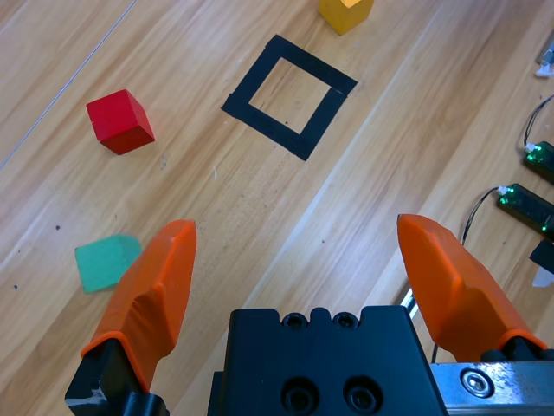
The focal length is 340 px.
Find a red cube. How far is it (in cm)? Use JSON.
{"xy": [122, 127], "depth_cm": 30.4}
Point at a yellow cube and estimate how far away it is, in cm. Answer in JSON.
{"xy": [343, 15], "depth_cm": 33.3}
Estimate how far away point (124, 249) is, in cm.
28.8
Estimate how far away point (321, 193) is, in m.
0.33
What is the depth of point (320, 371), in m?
0.07
